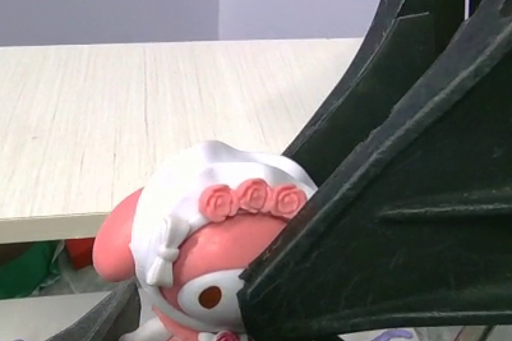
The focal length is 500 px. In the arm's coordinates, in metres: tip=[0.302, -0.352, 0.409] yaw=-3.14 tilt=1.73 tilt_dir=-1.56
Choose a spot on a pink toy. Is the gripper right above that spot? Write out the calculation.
Pink toy: pixel (215, 206)
Going straight down, the gripper lands at: (212, 301)
Gap right in the picture ≈ 0.001 m
Gap up in the picture ≈ -0.022 m, after correcting for the viewing angle (in raw pixels, the point is above the landing spot)
Picture right, in the arm's axes = (cos(yaw), sin(yaw)) = (cos(-3.14), sin(-3.14)) = (-1.000, -0.002)
Picture up, in the arm's axes = (-sin(yaw), cos(yaw)) = (0.002, -1.000)
Move = gap right · picture right + gap up · picture up = 0.001 · (-1.000, -0.002) + (-0.022) · (0.002, -1.000) = (-0.001, 0.022) m
Target = tip + move = (0.302, -0.352) + (-0.001, 0.022) = (0.301, -0.330) m
Length of the move = √((-0.001)² + 0.022²) = 0.022 m
Lined up (within 0.02 m)? 0.022 ≥ 0.02, so no
